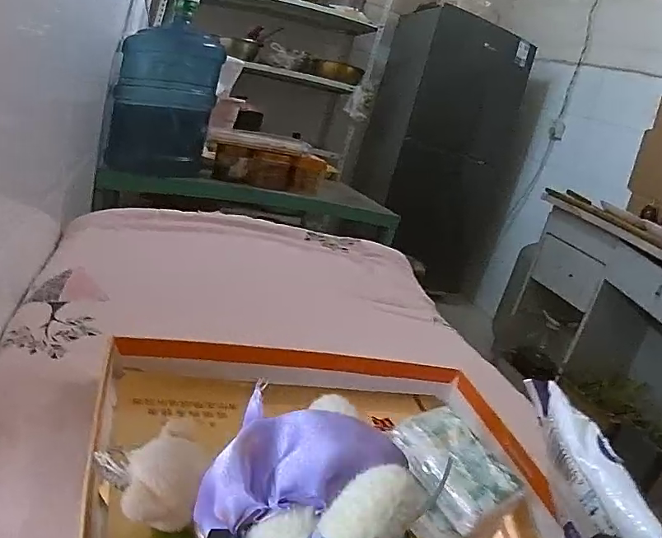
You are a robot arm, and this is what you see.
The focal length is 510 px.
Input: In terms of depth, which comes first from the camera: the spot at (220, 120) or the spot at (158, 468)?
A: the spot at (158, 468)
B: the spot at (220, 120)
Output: A
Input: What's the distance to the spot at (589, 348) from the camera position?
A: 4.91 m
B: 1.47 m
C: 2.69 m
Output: B
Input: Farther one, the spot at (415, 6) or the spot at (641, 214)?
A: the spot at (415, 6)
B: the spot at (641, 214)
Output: A
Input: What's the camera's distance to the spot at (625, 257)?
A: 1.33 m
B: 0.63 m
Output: A
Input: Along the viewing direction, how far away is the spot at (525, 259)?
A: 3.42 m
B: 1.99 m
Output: B
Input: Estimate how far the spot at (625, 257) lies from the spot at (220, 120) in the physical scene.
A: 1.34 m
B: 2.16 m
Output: A
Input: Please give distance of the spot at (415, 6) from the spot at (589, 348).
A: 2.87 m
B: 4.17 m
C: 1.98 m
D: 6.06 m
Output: C
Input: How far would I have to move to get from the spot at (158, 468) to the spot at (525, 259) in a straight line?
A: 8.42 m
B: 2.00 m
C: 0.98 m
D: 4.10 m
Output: B
